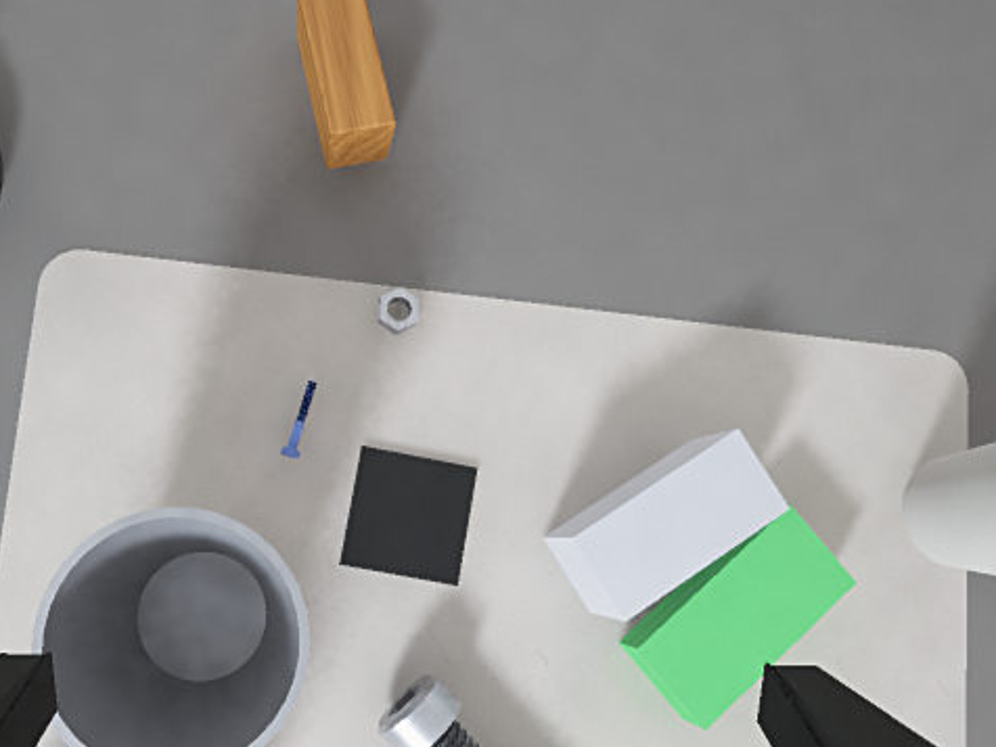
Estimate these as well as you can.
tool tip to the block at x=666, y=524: 243 millimetres
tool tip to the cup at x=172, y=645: 254 millimetres
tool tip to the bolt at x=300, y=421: 254 millimetres
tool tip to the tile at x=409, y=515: 251 millimetres
